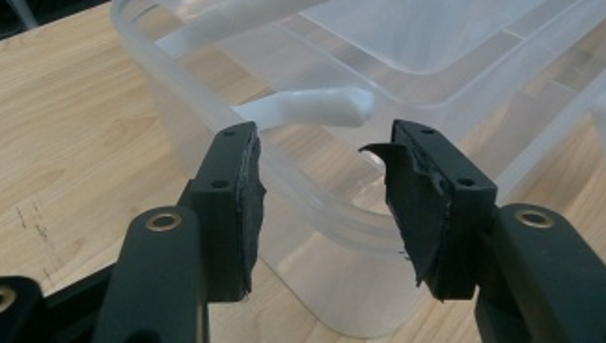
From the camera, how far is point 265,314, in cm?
19.5 cm
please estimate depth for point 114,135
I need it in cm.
27.5 cm
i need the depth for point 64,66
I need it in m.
0.326 m
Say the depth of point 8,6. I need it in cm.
153.8 cm
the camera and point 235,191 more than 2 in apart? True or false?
true
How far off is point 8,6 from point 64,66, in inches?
64.5 in
